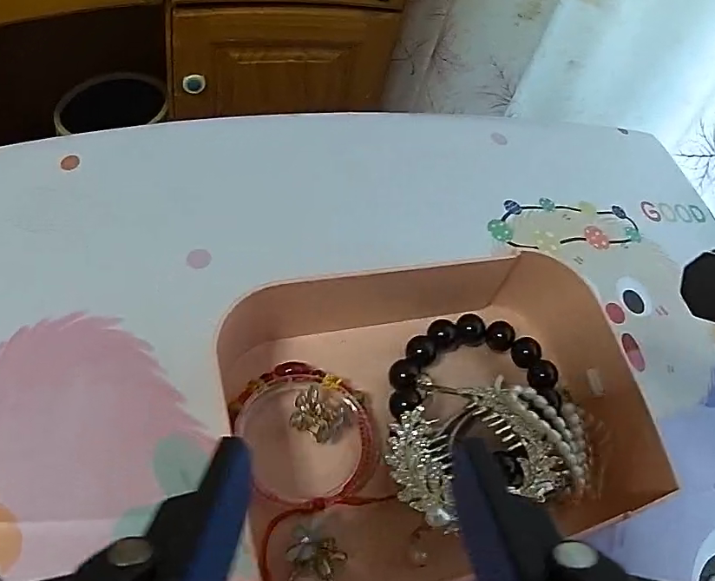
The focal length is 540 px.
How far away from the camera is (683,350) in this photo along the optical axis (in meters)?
0.299

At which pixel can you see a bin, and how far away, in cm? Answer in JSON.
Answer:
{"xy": [110, 108], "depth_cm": 95.3}

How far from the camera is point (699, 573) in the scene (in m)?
0.215

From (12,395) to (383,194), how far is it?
0.231 meters

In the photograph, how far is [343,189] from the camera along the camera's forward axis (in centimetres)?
31.2

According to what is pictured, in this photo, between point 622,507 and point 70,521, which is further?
point 622,507

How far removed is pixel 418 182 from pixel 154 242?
0.536 feet

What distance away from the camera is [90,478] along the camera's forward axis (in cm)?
19.4

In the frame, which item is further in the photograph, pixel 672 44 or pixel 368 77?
pixel 368 77

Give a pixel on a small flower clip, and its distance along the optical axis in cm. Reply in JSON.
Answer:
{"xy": [311, 555], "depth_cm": 19.3}

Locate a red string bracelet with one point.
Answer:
(301, 416)

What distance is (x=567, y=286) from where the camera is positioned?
248 mm

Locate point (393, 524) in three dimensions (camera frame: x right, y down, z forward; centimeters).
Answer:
(1.5, 9.7, 20.8)

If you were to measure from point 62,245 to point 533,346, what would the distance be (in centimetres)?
24.7

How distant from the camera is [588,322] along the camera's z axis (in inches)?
9.49

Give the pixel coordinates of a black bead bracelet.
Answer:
[470,338]

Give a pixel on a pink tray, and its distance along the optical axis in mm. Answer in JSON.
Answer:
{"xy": [597, 345], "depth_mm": 237}

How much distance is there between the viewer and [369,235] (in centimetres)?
29.6

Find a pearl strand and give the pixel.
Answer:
(560, 427)

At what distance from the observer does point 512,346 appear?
25.2cm

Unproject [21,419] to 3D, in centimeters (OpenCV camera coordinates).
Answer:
(-15.0, 5.6, 19.9)

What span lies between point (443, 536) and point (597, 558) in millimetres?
151

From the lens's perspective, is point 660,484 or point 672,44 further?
point 672,44
